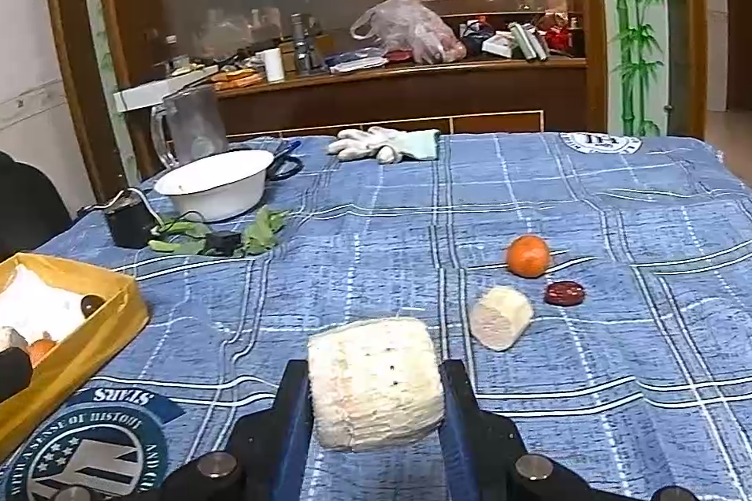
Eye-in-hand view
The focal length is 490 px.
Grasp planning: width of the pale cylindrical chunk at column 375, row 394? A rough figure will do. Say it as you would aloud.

twenty-nine millimetres

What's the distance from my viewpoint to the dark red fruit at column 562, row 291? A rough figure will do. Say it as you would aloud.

three hundred thirty-two millimetres

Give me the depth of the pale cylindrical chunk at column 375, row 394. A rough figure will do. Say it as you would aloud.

one hundred five millimetres

